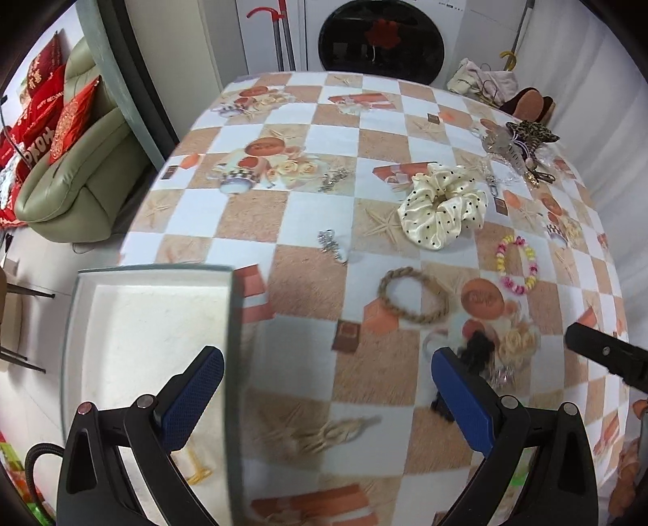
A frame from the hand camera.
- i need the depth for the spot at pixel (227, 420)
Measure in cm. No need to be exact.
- 14 centimeters
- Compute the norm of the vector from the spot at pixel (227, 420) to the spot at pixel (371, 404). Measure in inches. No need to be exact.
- 4 inches
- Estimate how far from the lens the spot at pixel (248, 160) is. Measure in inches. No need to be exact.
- 11 inches
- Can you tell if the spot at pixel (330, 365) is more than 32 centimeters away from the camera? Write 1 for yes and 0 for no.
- 0
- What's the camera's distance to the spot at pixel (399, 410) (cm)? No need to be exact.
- 17 centimeters
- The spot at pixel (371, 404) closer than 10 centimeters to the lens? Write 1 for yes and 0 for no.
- 0
